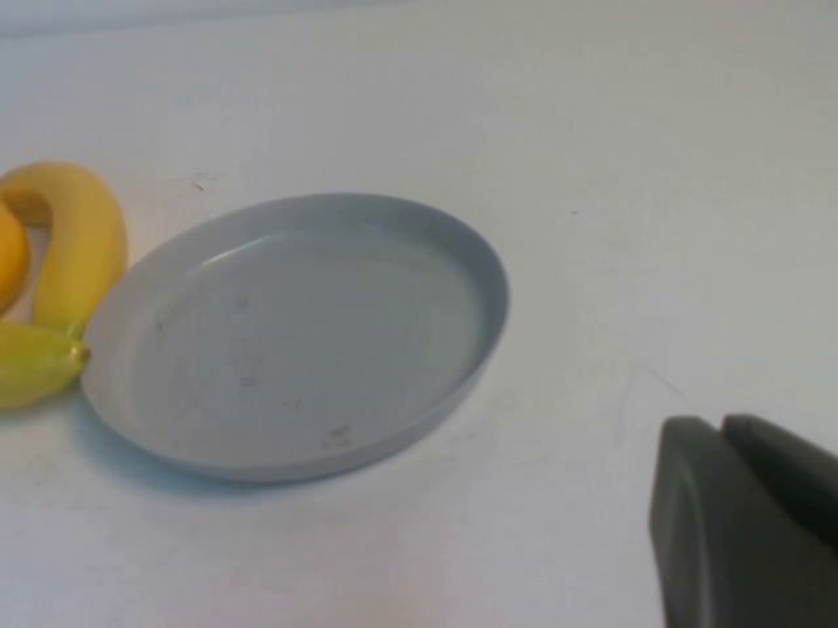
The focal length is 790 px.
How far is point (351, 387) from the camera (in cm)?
33.3
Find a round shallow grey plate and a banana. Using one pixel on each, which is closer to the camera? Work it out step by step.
Round shallow grey plate: pixel (295, 339), depth ≈ 36.2 cm
Banana: pixel (56, 195), depth ≈ 41.4 cm
Depths: 36.2 < 41.4
Answer: round shallow grey plate
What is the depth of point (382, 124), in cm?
53.0
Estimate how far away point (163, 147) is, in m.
0.535
